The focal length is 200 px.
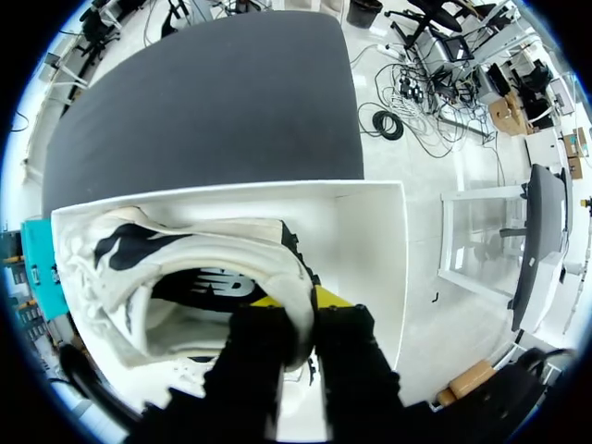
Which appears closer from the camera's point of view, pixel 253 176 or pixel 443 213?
pixel 253 176

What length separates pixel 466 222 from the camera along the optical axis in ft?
3.433

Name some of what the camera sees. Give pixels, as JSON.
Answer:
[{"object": "shoebox", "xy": [365, 240]}, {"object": "shoe", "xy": [120, 267]}]

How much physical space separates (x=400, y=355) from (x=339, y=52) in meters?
1.748

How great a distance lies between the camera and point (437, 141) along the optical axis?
101.2 centimetres

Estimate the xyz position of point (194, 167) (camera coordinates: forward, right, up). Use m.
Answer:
(0.226, -0.140, 0.066)

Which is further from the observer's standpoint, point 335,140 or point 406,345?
point 406,345

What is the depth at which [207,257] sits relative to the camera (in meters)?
0.096

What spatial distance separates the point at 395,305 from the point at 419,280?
124.4 cm

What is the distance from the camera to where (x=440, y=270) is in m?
1.034

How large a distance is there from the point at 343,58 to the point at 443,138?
4.127 ft

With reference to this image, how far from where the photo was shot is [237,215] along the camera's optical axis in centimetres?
22.6

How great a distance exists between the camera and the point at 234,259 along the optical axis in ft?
0.317

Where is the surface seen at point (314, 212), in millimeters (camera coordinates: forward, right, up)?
(228, 16, 6)

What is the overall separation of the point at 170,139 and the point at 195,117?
0.163 ft

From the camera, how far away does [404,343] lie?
3.524 feet

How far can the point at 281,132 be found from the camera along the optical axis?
22.8cm
